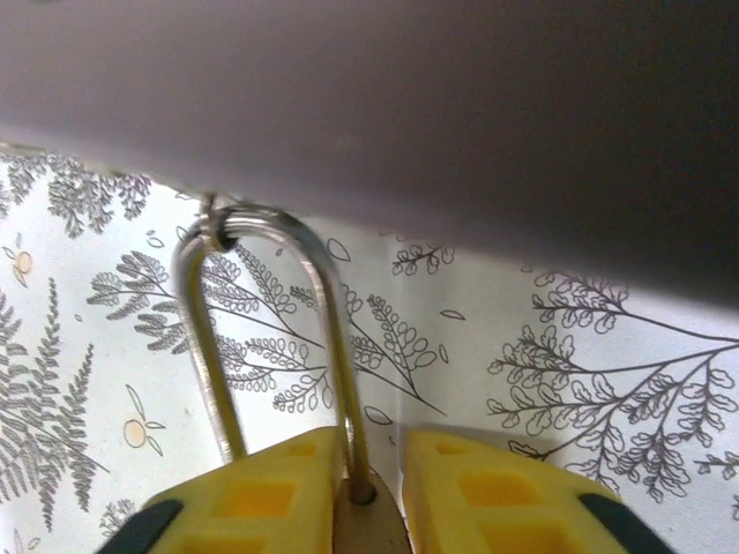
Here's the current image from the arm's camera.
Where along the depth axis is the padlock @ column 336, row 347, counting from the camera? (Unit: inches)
3.8
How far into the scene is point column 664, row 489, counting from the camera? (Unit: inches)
2.9
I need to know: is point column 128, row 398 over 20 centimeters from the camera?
no
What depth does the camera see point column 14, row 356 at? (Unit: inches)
5.9
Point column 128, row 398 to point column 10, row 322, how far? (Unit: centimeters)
6.2
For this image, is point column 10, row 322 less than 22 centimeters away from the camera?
yes
